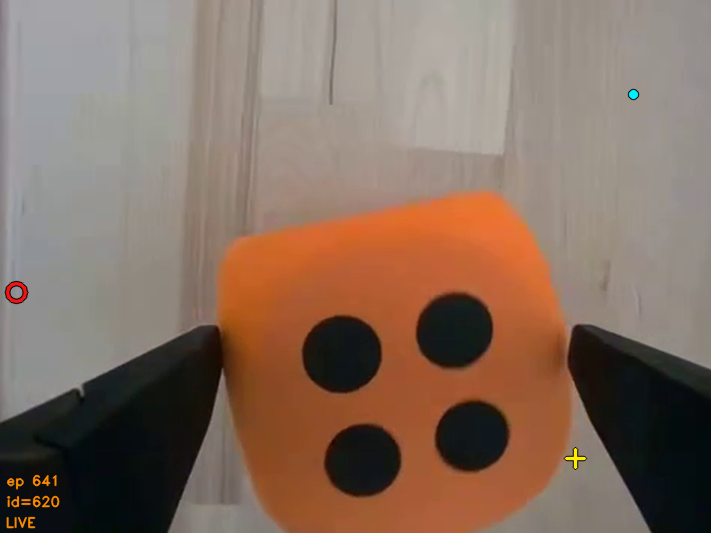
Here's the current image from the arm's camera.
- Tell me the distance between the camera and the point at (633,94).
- 186 mm
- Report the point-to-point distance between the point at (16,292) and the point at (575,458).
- 225 mm
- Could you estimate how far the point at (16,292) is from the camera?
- 178 mm
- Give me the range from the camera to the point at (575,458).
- 194 mm
